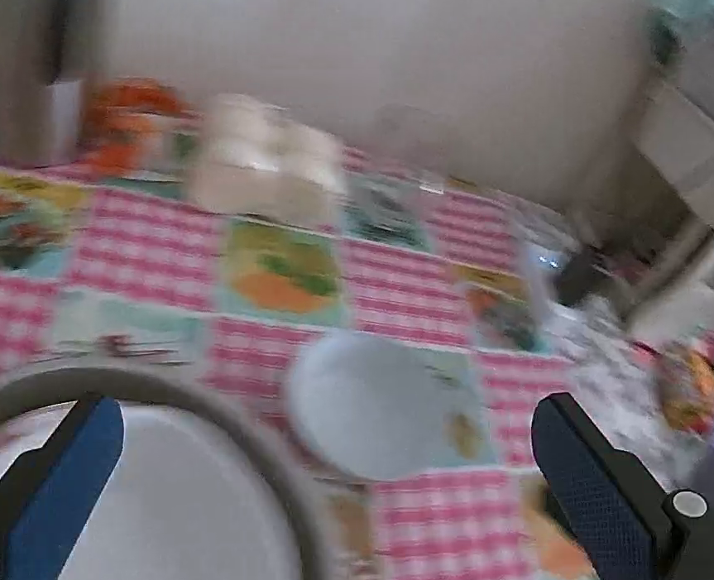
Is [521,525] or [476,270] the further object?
[476,270]

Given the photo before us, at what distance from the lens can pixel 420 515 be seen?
34.8cm

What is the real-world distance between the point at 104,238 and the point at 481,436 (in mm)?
363

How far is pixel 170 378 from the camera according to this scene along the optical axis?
275 mm

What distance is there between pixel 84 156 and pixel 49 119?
0.206ft

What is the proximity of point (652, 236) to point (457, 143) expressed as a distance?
473 millimetres

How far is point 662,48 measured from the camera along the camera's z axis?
1.913ft

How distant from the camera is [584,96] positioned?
66.6 cm

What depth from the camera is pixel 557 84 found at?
64.7cm

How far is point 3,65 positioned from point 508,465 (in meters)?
0.563

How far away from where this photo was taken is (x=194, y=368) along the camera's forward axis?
0.352 meters

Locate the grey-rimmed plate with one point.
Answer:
(170,555)

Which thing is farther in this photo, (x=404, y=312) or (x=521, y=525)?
(x=404, y=312)

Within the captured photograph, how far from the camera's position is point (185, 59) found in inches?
21.42

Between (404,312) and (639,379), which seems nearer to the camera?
(404,312)

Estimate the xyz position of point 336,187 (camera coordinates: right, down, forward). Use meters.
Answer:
(-0.019, -0.095, 0.464)

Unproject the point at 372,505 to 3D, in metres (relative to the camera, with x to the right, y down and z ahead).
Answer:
(0.013, 0.154, 0.339)

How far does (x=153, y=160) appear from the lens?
0.437 m
